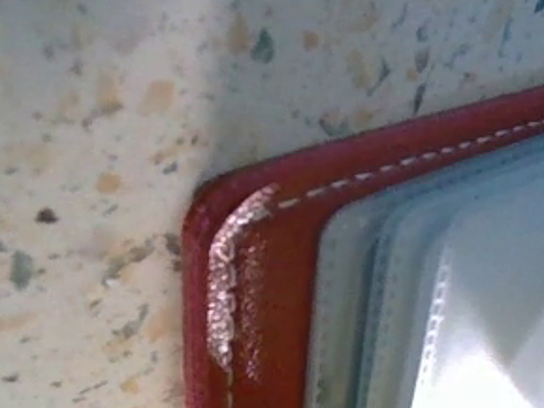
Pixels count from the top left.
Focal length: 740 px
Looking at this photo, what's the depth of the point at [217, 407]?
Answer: 7 centimetres
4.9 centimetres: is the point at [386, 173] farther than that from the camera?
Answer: Yes
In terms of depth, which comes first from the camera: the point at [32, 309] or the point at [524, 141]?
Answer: The point at [32, 309]
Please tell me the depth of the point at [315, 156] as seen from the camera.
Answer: 7 centimetres
